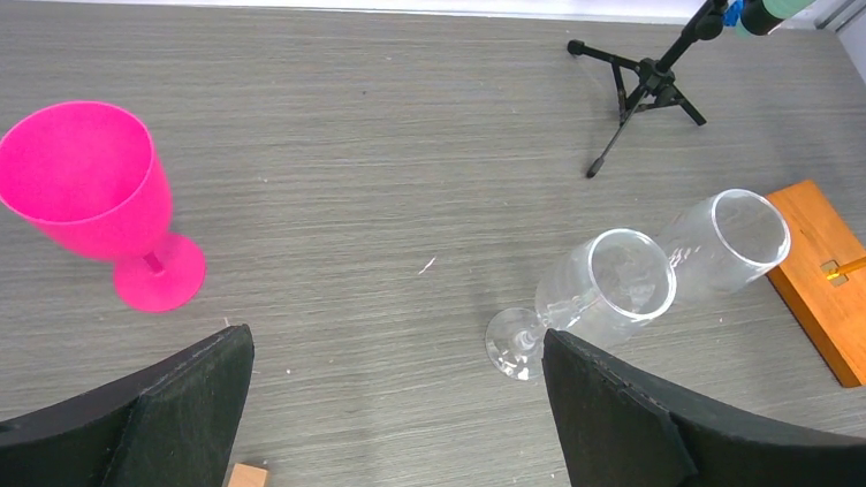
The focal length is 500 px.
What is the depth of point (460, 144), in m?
0.534
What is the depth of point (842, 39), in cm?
74.1
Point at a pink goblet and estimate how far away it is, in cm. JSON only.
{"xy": [77, 172], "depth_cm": 32.3}
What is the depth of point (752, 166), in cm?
59.5
